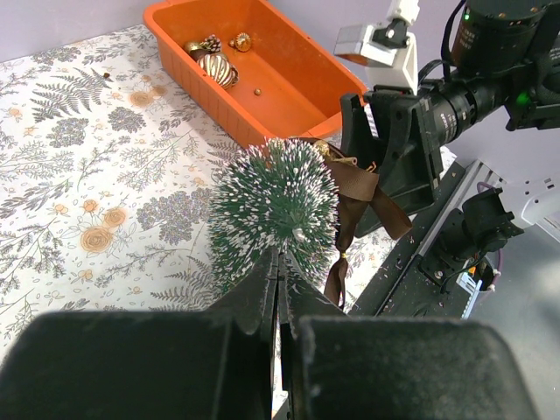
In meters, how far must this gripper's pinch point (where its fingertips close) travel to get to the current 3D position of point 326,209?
0.034

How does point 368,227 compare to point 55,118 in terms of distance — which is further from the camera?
point 55,118

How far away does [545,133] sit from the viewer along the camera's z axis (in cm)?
73.1

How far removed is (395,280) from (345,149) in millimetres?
340

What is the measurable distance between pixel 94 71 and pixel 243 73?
29.1 cm

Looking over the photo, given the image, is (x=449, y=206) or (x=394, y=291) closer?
(x=394, y=291)

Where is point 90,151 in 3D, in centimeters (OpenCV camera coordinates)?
(-30.3, -9.8, 53.7)

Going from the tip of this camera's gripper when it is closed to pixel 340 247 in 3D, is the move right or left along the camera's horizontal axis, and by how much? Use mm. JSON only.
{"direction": "right", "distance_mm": 46}

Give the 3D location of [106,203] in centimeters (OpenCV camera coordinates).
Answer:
(-25.9, -1.5, 50.1)

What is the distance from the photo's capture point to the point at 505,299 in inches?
25.19

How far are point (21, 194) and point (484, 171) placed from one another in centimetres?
93.7

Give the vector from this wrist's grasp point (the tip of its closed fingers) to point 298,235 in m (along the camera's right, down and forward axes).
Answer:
(0.010, -0.009, 0.005)

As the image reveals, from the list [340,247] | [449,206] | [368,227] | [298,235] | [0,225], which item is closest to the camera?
[298,235]

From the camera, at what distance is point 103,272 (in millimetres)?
452

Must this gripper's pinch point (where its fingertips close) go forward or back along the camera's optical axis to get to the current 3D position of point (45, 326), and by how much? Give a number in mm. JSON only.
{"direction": "back", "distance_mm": 116}

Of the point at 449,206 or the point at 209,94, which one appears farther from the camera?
the point at 449,206

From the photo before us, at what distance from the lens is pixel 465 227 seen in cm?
60.1

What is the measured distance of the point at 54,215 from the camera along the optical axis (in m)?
0.470

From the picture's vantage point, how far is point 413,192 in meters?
0.311

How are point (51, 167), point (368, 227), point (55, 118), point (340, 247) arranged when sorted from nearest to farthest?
point (340, 247), point (368, 227), point (51, 167), point (55, 118)

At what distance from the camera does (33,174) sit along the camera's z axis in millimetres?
490

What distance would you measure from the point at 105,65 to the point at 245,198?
62.9 cm

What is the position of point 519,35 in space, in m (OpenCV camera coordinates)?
(0.183, -0.136, 0.259)

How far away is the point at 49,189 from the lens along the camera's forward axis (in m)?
0.486

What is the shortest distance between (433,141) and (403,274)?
14.45 inches

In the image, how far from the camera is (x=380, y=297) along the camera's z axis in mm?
569

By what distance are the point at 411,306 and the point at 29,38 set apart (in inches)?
31.35
